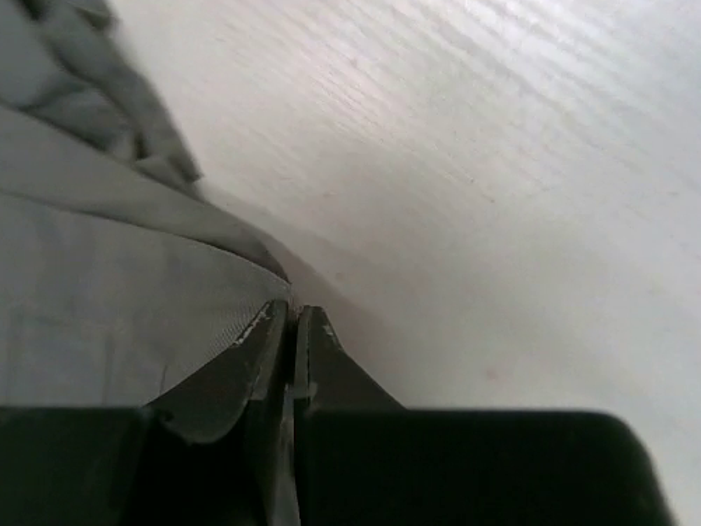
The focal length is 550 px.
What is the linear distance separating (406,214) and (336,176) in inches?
1.07

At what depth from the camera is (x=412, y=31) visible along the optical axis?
17.2 centimetres

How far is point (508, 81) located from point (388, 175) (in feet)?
0.155

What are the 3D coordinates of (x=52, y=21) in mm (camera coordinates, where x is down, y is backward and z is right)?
(-86, -186, -106)

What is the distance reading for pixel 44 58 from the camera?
0.618 ft

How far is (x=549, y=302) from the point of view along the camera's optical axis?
19.0cm

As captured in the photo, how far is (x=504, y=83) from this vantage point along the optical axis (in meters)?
0.173

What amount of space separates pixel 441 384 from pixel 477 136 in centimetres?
8.9

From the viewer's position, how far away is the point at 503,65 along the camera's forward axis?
0.562 ft

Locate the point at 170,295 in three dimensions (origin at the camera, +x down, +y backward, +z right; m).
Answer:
(0.012, -0.201, -0.067)

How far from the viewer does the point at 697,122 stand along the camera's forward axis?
0.168 m

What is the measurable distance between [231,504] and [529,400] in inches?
6.37

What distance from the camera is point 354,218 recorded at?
192 millimetres

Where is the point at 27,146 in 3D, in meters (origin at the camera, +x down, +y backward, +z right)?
(-0.043, -0.195, -0.120)

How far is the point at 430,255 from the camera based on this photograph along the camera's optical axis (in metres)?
0.191

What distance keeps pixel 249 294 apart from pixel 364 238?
4.5 centimetres

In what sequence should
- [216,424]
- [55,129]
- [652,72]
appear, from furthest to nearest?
[55,129] > [652,72] > [216,424]

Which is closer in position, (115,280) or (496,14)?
(496,14)

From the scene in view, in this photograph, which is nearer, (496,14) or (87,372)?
(496,14)

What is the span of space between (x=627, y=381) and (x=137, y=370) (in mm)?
180

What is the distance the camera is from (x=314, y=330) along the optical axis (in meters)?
0.121

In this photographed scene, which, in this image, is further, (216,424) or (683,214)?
(683,214)

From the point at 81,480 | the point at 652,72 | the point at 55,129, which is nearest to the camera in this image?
the point at 81,480
